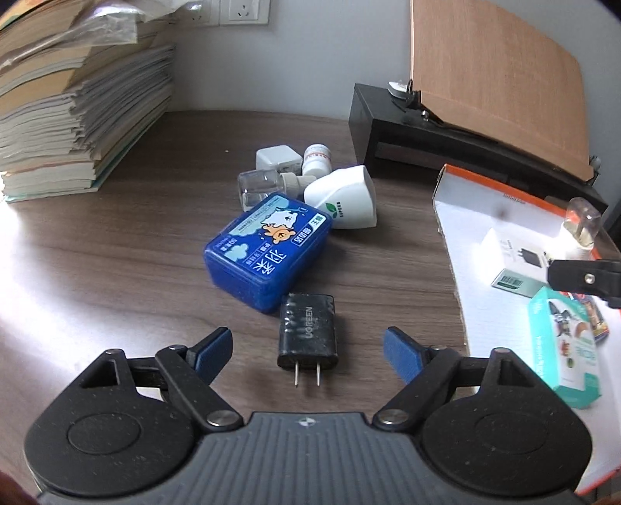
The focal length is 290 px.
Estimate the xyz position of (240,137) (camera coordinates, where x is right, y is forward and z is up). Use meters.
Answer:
(-0.097, 0.373, 0.180)

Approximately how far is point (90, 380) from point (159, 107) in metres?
0.49

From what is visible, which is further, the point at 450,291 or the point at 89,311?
the point at 450,291

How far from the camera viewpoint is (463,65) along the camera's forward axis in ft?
0.92

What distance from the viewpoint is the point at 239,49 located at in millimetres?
380

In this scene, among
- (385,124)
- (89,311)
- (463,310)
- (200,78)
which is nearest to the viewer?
(89,311)

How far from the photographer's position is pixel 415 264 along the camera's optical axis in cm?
24.1

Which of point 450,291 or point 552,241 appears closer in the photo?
point 450,291

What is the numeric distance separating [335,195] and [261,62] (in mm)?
353

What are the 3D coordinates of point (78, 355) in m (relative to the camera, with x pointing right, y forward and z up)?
(-0.162, 0.147, -0.063)

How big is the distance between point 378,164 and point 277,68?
0.835ft

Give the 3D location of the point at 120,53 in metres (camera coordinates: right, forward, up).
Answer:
(-0.244, 0.237, 0.274)

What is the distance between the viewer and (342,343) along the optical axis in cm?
18.5

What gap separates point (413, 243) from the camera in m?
0.26

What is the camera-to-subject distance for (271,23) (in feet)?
1.14

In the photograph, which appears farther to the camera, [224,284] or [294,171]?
[294,171]

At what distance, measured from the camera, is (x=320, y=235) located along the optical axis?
0.21 metres

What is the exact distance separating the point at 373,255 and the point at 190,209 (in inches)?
6.92

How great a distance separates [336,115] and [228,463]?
522 mm

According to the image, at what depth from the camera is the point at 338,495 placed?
38 millimetres

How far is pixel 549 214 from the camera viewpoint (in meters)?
0.28

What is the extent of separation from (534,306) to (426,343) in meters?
0.12

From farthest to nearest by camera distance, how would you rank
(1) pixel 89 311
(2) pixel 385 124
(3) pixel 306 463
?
(2) pixel 385 124, (1) pixel 89 311, (3) pixel 306 463
